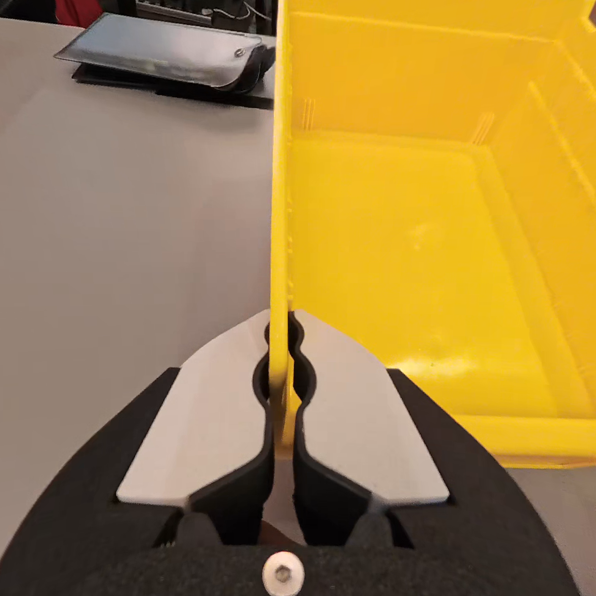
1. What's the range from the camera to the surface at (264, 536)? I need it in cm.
Somewhere near 17 centimeters.
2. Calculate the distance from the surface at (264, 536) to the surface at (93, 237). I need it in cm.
About 26 centimeters, straight-line.
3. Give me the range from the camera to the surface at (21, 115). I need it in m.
0.37 meters from the camera.
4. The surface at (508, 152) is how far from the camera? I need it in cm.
31 centimeters, roughly.
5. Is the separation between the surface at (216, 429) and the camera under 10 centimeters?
Yes.
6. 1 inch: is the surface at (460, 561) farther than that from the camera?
Yes.
